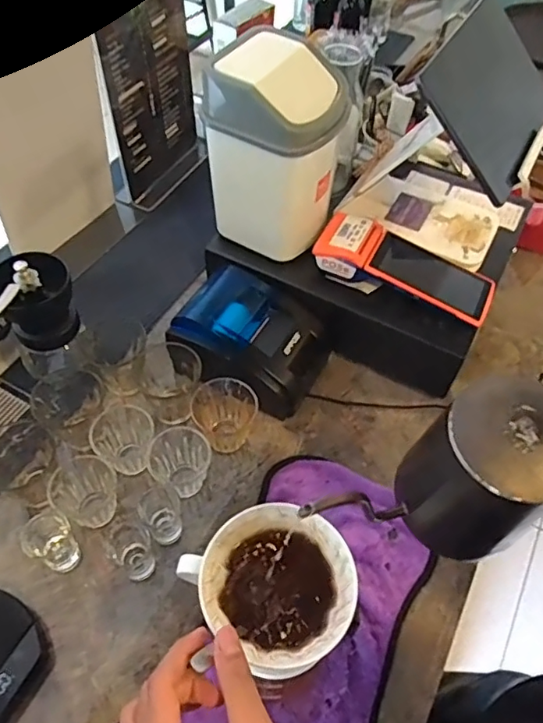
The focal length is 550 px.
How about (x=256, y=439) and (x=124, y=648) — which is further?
(x=256, y=439)

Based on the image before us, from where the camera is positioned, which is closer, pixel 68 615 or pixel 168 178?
pixel 68 615

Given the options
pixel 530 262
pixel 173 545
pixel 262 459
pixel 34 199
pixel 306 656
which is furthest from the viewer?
pixel 530 262

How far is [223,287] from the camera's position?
2.207ft

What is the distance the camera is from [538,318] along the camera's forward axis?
788 mm

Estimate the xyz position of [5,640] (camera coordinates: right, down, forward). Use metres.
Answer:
(-0.248, 0.261, 0.512)

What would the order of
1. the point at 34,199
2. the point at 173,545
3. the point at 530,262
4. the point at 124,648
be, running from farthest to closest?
1. the point at 530,262
2. the point at 34,199
3. the point at 173,545
4. the point at 124,648

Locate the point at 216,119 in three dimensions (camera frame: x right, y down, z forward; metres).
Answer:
(-0.059, -0.261, 0.590)

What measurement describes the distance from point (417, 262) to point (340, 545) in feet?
1.809

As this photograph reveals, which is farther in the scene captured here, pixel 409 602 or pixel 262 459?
pixel 262 459

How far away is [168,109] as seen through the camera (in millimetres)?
904

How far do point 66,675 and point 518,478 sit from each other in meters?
0.456

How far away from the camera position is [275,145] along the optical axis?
578 millimetres

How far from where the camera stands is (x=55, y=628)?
0.550m

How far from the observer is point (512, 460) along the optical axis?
33.2 cm

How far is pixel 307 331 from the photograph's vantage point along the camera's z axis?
2.237ft

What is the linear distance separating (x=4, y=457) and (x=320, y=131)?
19.31 inches

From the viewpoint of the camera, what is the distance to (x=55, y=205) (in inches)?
31.43

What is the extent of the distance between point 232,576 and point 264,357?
284 mm

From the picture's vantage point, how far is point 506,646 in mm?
1445

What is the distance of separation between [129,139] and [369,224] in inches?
16.38

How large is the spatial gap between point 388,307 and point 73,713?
0.532 meters

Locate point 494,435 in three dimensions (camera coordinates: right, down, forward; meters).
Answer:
(0.137, 0.045, 0.338)
